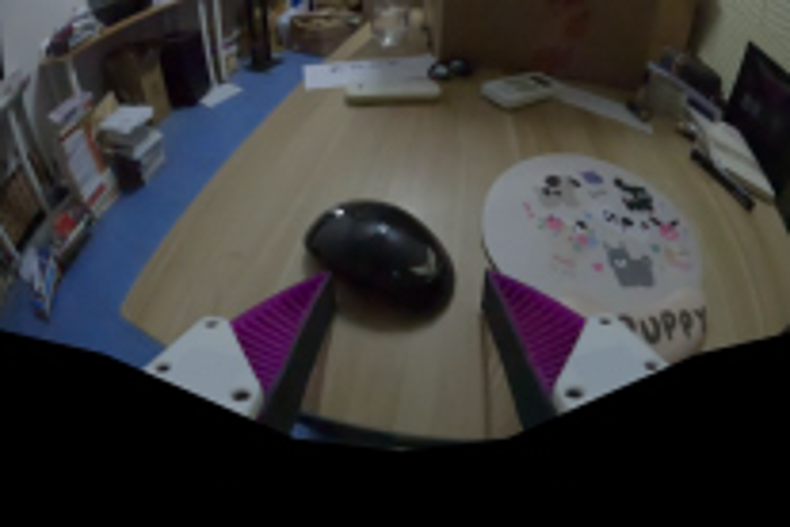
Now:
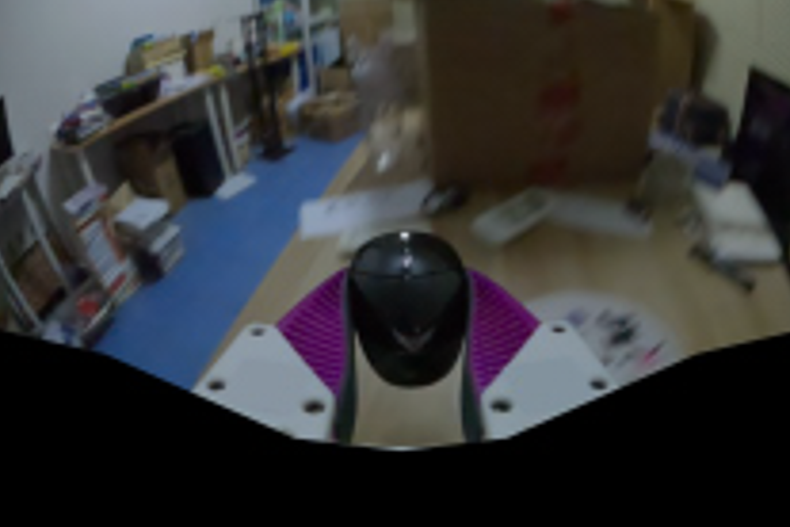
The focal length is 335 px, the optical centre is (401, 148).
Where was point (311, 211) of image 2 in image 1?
[314, 71]
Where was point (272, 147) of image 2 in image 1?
[261, 58]
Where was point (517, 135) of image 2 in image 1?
[527, 18]
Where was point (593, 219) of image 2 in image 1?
[597, 108]
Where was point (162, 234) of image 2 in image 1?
[144, 140]
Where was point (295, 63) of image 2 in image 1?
out of view
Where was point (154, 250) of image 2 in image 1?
[135, 155]
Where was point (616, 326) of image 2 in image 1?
[629, 194]
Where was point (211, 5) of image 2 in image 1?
out of view
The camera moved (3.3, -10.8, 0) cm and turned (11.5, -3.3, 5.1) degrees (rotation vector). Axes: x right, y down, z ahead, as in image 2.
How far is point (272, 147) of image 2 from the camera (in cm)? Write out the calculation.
Same point in image 1: (261, 58)
Lens distortion: too large to triangulate
Depth by eye ≈ 262.6 cm
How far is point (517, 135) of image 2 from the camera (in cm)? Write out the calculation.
Same point in image 1: (527, 18)
Lens distortion: too large to triangulate
Depth by eye ≈ 50.3 cm
